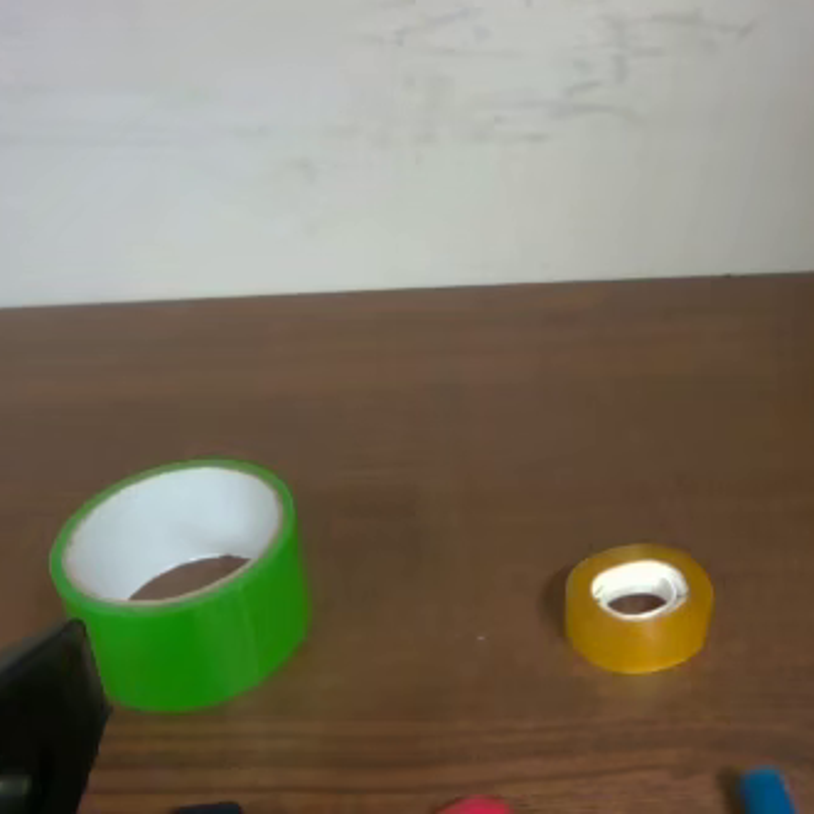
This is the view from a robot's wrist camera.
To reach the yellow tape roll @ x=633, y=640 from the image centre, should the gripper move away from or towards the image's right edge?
towards
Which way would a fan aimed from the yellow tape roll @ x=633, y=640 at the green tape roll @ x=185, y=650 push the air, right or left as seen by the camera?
left
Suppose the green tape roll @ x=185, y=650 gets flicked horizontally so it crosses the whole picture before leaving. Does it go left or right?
right
